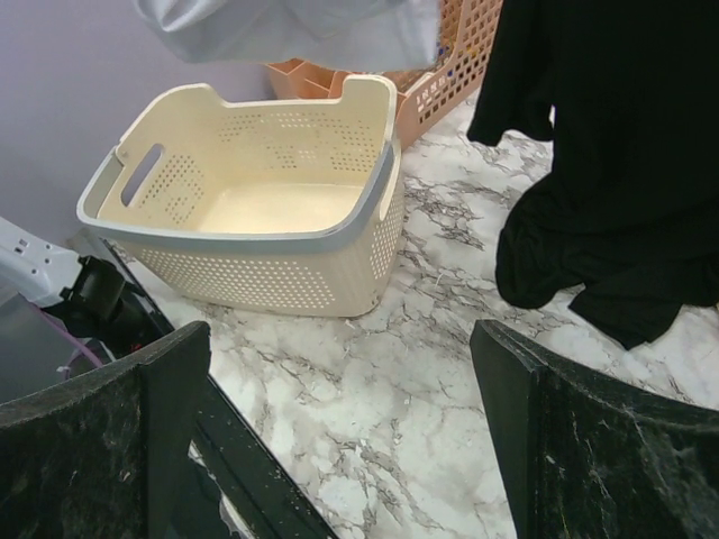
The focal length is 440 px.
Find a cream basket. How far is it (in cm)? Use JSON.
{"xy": [265, 208], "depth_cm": 73.9}
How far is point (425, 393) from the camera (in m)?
0.517
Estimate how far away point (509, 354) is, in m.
0.113
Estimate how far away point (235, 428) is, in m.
0.542
